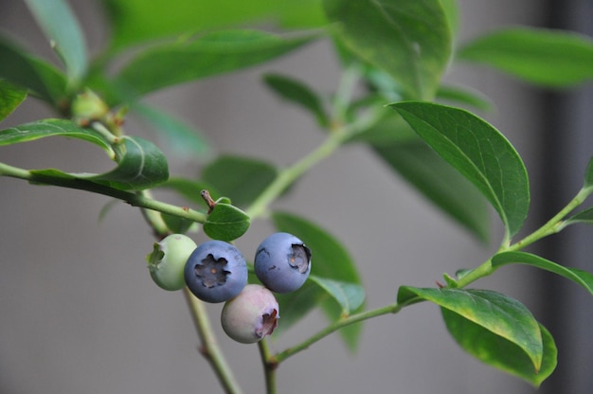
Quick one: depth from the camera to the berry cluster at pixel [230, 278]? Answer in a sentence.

In this image, the depth of the berry cluster at pixel [230, 278] is roughly 19.3 cm.

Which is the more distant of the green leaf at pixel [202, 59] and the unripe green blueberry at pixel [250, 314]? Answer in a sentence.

Measured from the camera, the farther of the green leaf at pixel [202, 59] and the unripe green blueberry at pixel [250, 314] is the green leaf.

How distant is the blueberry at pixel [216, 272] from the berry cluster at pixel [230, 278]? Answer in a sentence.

Going straight from the berry cluster at pixel [230, 278] to the blueberry at pixel [216, 272] covers 0.3 cm.

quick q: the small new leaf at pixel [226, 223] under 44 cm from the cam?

yep

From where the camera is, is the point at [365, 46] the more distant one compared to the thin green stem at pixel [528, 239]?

yep

